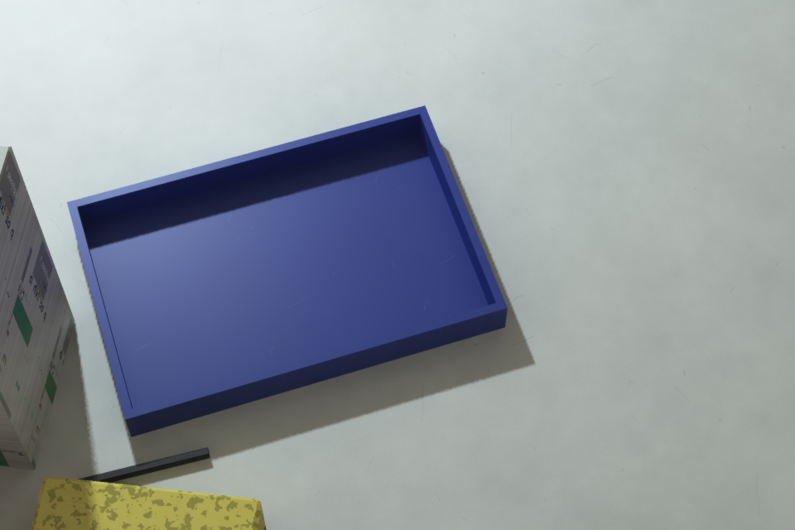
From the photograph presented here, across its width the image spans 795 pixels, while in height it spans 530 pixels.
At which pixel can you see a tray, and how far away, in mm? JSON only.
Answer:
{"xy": [283, 269], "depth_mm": 903}

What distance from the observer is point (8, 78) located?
970 mm

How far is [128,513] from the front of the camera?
800 millimetres

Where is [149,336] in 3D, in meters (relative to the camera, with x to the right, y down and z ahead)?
(-0.131, 0.038, 0.883)

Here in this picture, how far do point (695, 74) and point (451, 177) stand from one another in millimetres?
168

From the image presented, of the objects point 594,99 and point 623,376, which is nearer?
point 623,376

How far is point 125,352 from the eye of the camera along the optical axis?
0.879m

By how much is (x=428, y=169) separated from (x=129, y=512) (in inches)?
10.36

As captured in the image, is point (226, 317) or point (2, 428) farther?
point (226, 317)

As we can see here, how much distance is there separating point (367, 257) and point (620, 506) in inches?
7.56

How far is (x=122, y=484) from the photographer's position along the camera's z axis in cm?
84.5

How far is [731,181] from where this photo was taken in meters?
0.934

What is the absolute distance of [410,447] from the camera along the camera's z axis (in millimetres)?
855

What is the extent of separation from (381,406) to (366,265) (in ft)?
0.272

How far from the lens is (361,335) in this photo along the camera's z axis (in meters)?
0.883

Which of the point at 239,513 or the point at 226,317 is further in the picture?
the point at 226,317

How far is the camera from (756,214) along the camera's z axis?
0.924 metres

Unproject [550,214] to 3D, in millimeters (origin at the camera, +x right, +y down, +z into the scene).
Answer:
(85, -28, 924)
